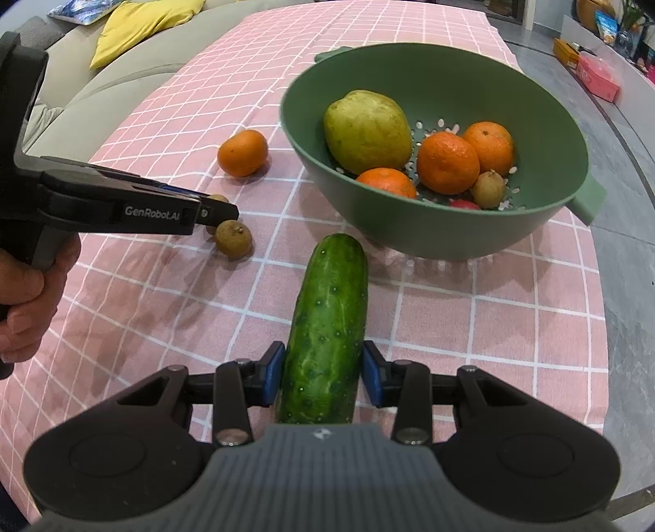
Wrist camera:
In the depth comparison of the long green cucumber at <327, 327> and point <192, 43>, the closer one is the long green cucumber at <327, 327>.
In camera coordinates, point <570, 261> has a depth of 174 millimeters.
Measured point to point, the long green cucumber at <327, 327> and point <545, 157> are 198 millimeters apart.
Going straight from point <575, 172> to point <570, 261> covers 76 millimeters.
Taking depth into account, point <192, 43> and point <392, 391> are 883 millimeters apart.
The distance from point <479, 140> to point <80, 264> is 381 millimeters.
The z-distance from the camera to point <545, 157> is 168 millimeters.
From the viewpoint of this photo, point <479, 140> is 192 millimeters away.
